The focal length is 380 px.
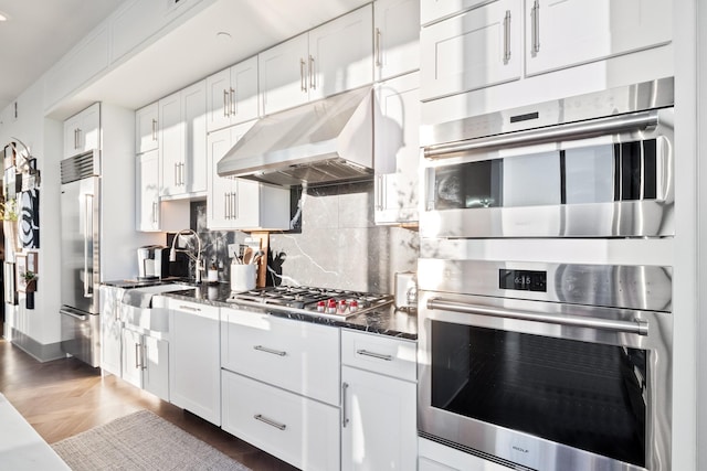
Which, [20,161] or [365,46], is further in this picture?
[20,161]

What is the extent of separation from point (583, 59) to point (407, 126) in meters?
0.85

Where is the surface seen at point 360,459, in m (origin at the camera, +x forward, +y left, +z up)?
(1.68, -0.03, -0.99)

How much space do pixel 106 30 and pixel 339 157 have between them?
2.42 metres

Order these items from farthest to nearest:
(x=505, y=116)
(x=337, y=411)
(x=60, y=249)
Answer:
(x=60, y=249)
(x=337, y=411)
(x=505, y=116)

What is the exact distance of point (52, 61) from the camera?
361 cm

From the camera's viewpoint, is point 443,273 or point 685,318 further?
point 443,273

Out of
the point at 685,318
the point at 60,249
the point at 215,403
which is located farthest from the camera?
the point at 60,249

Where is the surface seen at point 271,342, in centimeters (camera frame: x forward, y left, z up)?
(201, 43, -56)

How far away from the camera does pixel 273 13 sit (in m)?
2.12

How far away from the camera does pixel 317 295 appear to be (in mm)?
2322

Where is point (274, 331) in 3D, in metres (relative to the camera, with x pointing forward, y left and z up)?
(2.00, 0.41, -0.50)

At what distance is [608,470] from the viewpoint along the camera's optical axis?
1167 mm

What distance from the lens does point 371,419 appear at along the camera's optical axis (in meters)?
1.65

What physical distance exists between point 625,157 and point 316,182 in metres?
1.86

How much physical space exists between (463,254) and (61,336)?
14.8 ft

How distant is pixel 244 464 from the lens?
214 centimetres

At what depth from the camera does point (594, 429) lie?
3.94 feet

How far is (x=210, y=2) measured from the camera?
2029mm

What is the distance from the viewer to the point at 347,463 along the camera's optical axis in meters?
1.73

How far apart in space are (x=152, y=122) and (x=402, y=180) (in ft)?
8.88

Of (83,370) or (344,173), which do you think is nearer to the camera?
(344,173)

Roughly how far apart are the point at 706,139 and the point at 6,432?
6.08 feet
